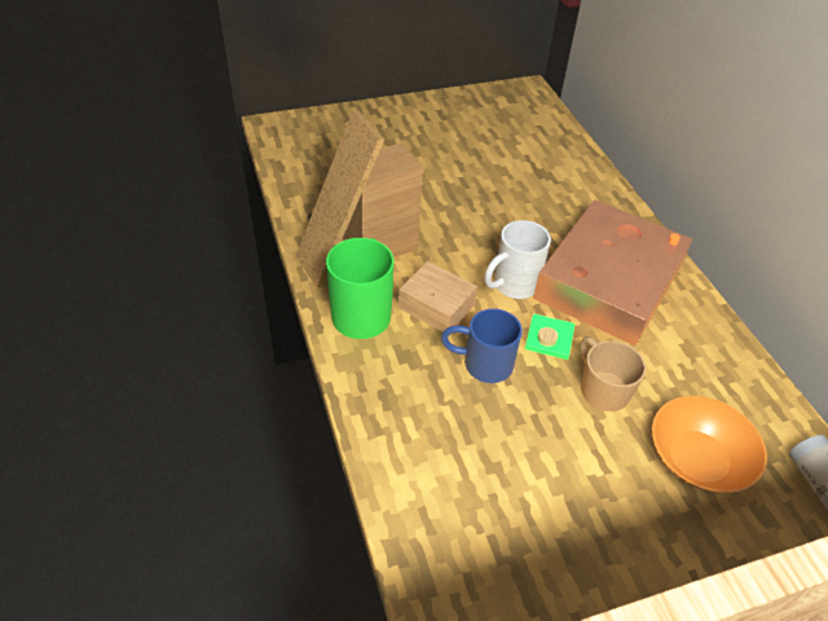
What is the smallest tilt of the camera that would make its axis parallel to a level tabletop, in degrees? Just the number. 48
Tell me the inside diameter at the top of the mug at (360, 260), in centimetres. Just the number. 8.6
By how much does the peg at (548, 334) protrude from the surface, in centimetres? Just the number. 0.9
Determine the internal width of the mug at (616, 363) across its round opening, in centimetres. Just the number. 7.1
